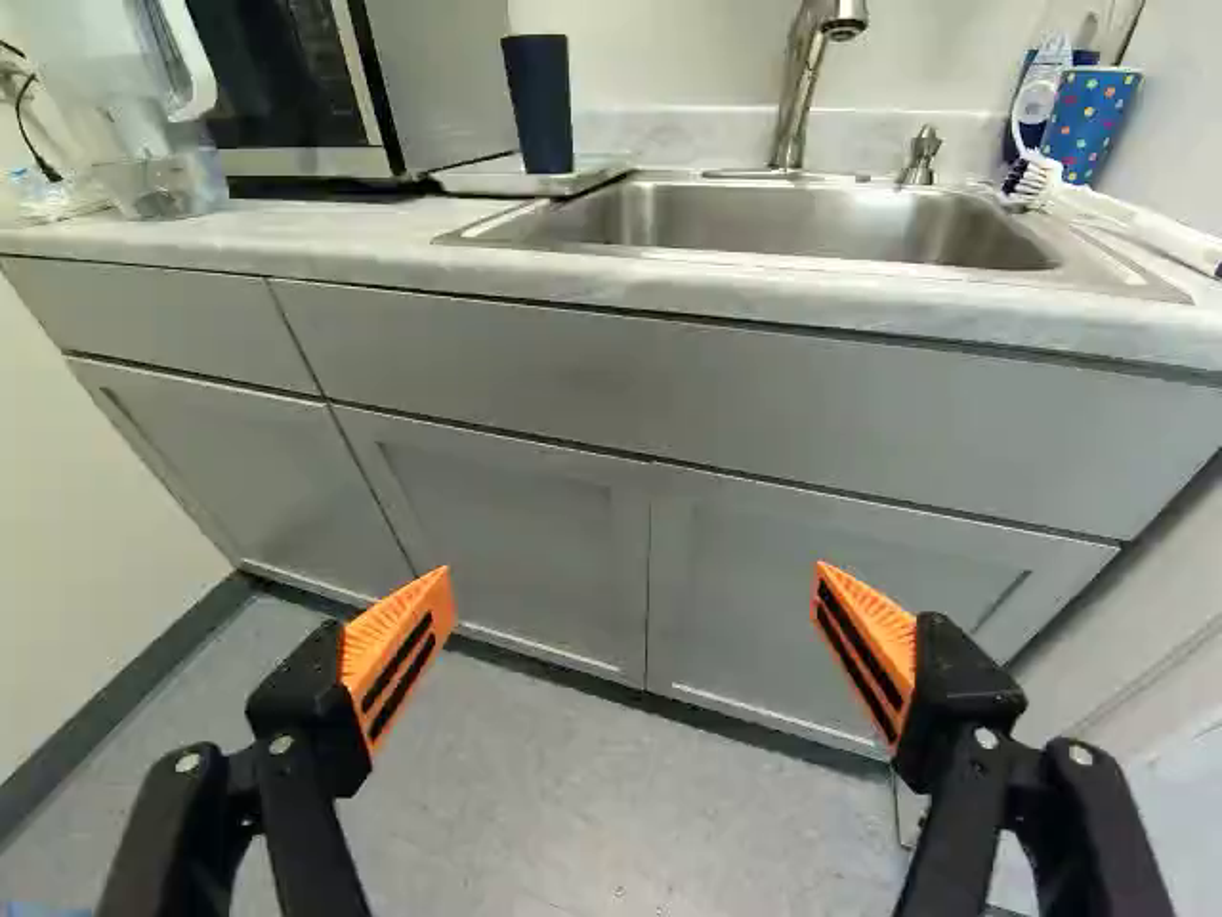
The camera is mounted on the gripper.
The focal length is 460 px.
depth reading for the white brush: 49.8 cm
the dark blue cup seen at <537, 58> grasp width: 6.9 cm
